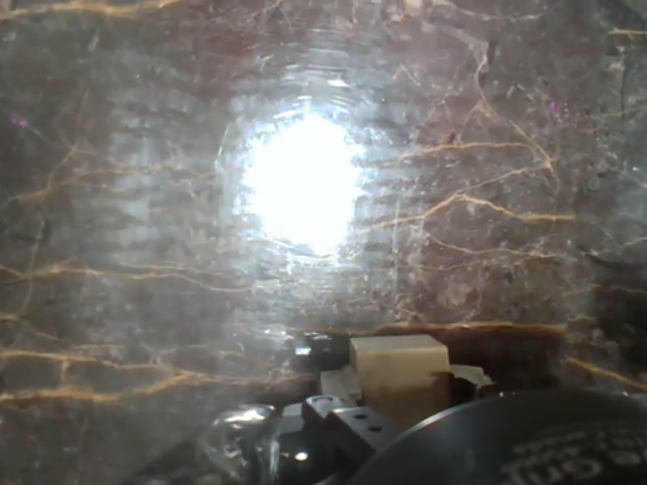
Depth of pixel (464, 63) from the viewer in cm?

The depth is 23.2 cm.

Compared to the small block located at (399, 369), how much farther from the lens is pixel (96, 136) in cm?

5.4 cm.

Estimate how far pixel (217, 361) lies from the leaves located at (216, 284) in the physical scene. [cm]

This photo doesn't show any leaves.

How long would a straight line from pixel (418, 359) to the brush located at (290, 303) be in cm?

I'd need a view that shows the brush, and this one doesn't.

